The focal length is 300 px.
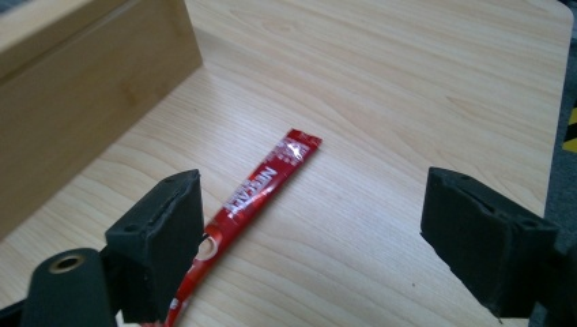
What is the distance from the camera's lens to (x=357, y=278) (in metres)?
0.167

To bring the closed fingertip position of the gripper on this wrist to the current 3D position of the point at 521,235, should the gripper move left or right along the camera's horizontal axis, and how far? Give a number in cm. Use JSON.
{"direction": "right", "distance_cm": 4.0}

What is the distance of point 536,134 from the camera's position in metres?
0.218

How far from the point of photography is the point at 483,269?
7.0 centimetres

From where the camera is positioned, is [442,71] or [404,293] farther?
[442,71]

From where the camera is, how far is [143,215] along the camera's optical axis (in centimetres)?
6.8

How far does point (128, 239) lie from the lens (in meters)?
0.061

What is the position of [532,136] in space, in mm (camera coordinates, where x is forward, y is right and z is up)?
(217, 181, 20)

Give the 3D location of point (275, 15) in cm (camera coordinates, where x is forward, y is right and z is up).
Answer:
(29.1, -1.2, 14.6)

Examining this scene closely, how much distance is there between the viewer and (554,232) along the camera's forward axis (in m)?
0.061

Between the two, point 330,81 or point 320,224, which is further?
point 330,81

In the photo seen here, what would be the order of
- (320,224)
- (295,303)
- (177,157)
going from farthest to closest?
(177,157) > (320,224) > (295,303)

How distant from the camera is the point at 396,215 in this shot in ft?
0.611

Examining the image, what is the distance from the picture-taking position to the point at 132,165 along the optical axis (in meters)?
0.204

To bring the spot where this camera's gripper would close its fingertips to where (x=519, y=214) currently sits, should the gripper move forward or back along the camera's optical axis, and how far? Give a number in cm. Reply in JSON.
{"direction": "back", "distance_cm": 4.6}

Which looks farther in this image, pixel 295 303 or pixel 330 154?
pixel 330 154

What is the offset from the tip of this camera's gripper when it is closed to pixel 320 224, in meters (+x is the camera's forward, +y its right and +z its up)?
(0.071, 0.011, -0.031)

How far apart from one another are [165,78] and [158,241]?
19.3cm

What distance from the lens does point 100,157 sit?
0.207 m

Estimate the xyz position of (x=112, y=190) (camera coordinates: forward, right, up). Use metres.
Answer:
(0.195, -0.116, -0.018)

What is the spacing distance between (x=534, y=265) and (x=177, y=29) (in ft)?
0.773

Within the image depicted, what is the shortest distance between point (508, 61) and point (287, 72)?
19.4 cm

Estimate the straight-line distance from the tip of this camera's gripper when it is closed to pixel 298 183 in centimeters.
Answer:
8.6

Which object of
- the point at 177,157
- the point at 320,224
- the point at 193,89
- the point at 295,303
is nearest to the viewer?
the point at 295,303

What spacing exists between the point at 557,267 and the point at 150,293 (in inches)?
3.42

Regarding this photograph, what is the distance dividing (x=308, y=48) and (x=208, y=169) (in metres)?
0.145

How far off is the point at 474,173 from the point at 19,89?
272mm
